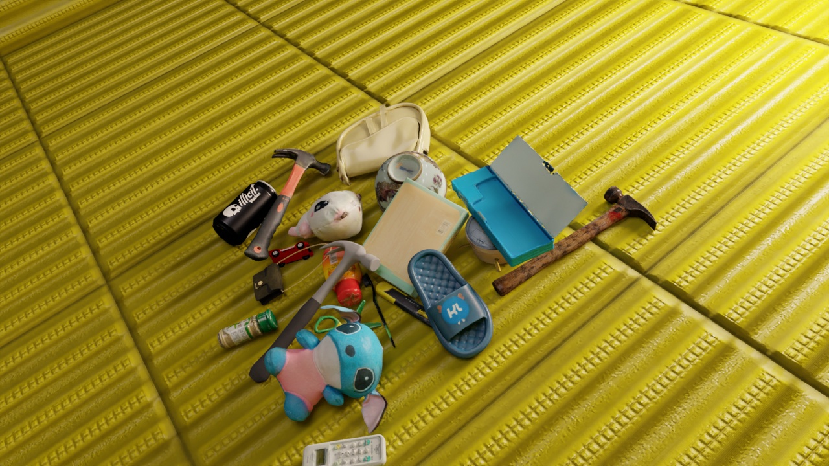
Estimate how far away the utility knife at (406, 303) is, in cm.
110.4
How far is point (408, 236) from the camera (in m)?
1.122
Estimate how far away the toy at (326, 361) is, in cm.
99.7
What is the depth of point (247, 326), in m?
1.112
